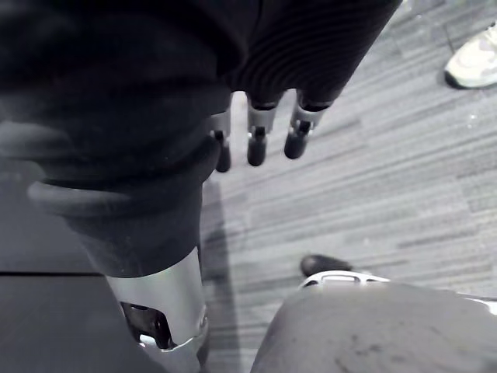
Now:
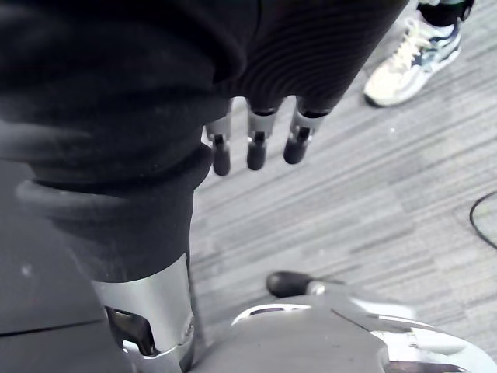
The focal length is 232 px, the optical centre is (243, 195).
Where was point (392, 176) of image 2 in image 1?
[463, 170]
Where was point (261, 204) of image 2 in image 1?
[306, 184]
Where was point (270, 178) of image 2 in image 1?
[321, 157]
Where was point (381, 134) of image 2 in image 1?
[458, 120]
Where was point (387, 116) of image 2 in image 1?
[468, 99]
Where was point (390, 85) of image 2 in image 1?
[479, 64]
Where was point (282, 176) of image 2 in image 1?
[334, 156]
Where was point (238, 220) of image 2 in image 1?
[280, 197]
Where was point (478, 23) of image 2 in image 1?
out of view
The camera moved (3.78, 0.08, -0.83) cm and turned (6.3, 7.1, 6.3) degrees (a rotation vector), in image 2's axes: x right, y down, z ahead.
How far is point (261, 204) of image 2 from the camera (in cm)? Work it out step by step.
Same point in image 1: (306, 184)
Lens distortion: small
Without the rotation = (306, 184) rotated by (-6.3, -7.1, -6.3) degrees = (276, 204)
Parallax in x = 276 - 261 = 15 px
Pixels from centre = 276 - 243 = 33 px
Depth = (focal length × move right - pixels from centre × move ahead) / parallax = (232 × 3.78 - 33 × (-0.83)) / 15 = (876.96 - (-27.39)) / 15 = 904.35 / 15 = 60.3 cm
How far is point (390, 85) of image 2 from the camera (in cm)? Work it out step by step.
Same point in image 1: (479, 64)
Lens distortion: too large to triangulate
Depth by eye ≈ 51.8 cm
